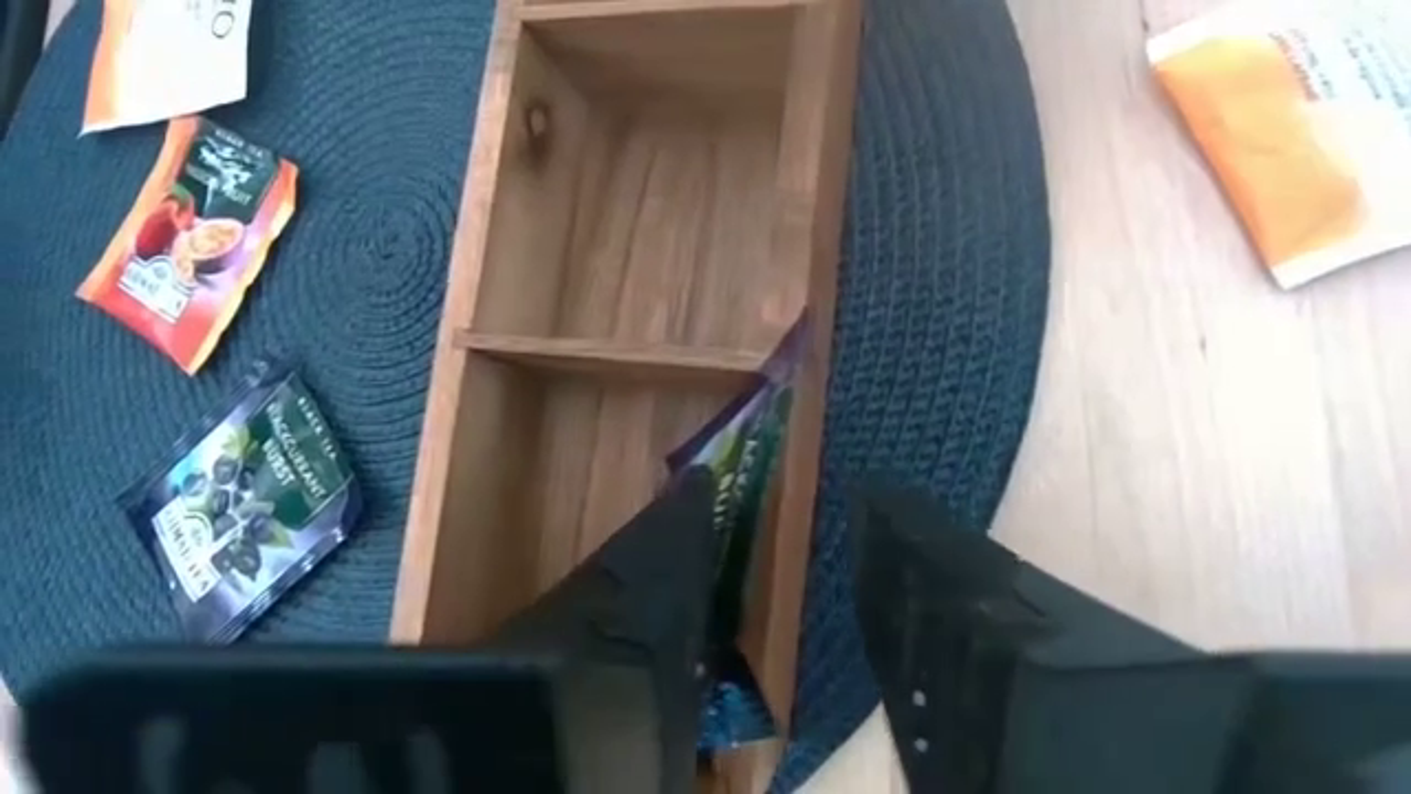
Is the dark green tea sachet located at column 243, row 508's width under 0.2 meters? yep
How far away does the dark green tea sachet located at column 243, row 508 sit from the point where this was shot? 0.215 meters
